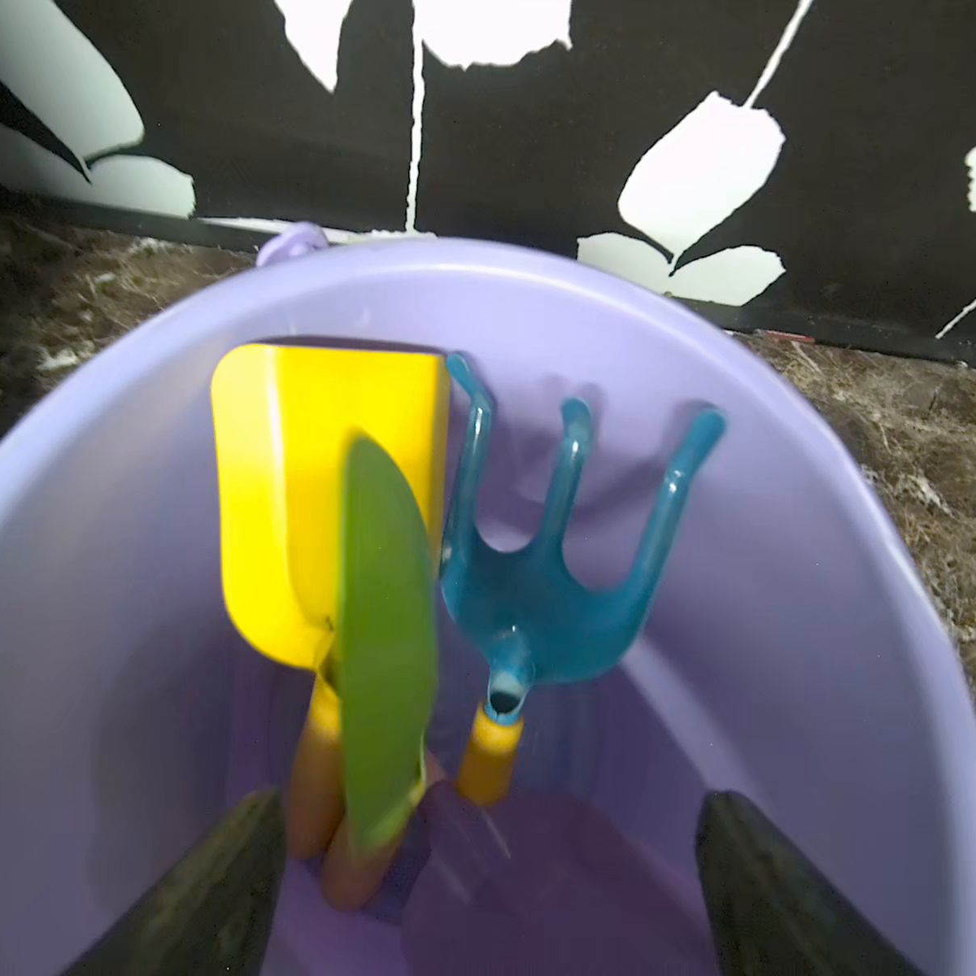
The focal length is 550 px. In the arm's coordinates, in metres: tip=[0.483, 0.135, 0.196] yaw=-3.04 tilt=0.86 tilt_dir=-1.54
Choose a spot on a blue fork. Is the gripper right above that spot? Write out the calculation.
Blue fork: at (549, 632)
Spot straight below the gripper: (462, 780)
Offset right in the picture ~ 0.026 m
Offset up in the picture ~ 0.043 m
Picture right, in the arm's axes = (cos(yaw), sin(yaw)) = (cos(-3.04), sin(-3.04)) = (-0.995, -0.101)
Picture up, in the arm's axes = (-sin(yaw), cos(yaw)) = (0.101, -0.995)
Move = offset right * picture right + offset up * picture up = 0.026 * (-0.995, -0.101) + 0.043 * (0.101, -0.995) = (-0.022, -0.045) m
Goal = tip + move = (0.483, 0.135) + (-0.022, -0.045) = (0.461, 0.090) m
Distance to move = sqrt((-0.022)**2 + (-0.045)**2) = 0.050 m
Lined up (within 0.02 m)? 0.050 >= 0.02, so no
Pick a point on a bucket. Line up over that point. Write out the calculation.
Bucket: at (61, 720)
Spot straight below the gripper: (462, 780)
Offset right in the picture ~ -0.093 m
Offset up in the picture ~ 0.014 m
Picture right, in the arm's axes = (cos(yaw), sin(yaw)) = (cos(-3.04), sin(-3.04)) = (-0.995, -0.101)
Picture up, in the arm's axes = (-sin(yaw), cos(yaw)) = (0.101, -0.995)
Move = offset right * picture right + offset up * picture up = -0.093 * (-0.995, -0.101) + 0.014 * (0.101, -0.995) = (0.094, -0.005) m
Goal = tip + move = (0.483, 0.135) + (0.094, -0.005) = (0.577, 0.130) m
Distance to move = sqrt(0.094**2 + (-0.005)**2) = 0.094 m
Lined up to begin with (within 0.02 m)? 0.094 >= 0.02, so no
